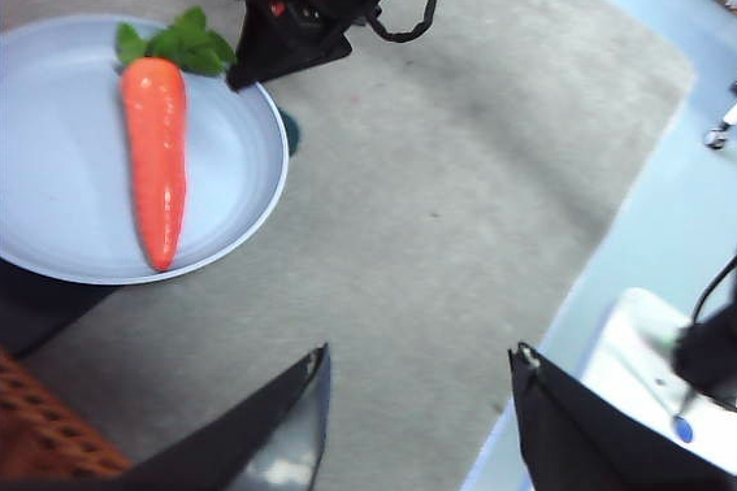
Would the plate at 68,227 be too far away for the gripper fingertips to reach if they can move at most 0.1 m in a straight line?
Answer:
yes
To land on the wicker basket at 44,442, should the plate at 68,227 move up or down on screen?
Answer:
down
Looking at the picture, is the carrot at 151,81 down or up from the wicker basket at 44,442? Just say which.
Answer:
up
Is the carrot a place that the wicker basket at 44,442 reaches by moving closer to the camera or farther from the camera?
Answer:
farther
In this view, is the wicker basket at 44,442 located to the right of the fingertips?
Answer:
no
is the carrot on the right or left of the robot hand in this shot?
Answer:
left
